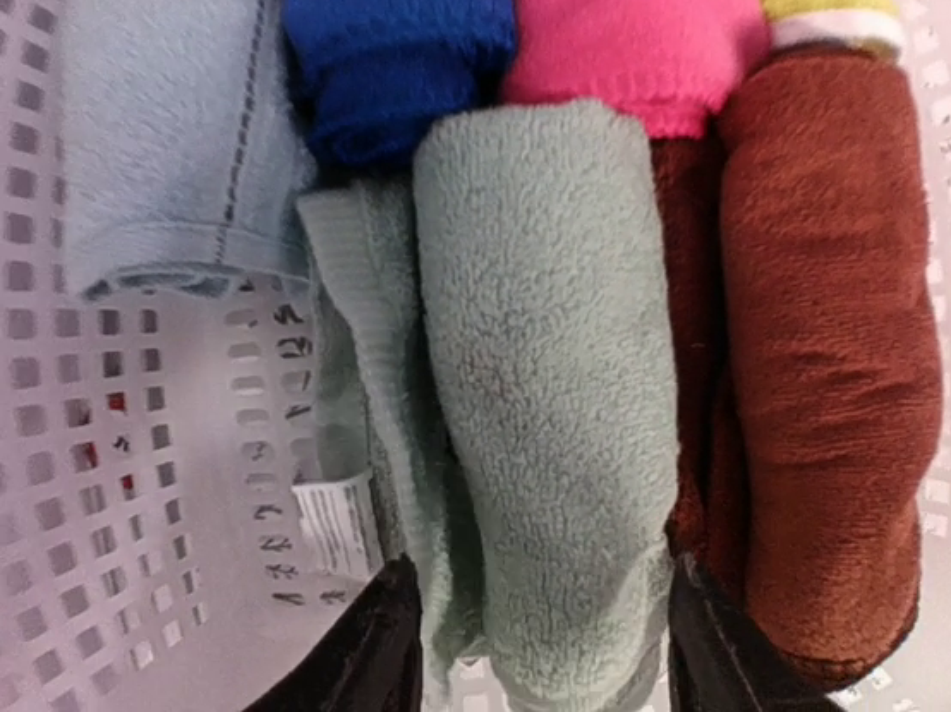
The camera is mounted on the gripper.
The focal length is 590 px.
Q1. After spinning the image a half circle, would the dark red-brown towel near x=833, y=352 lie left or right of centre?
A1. left

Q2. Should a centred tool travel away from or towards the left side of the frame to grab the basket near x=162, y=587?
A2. towards

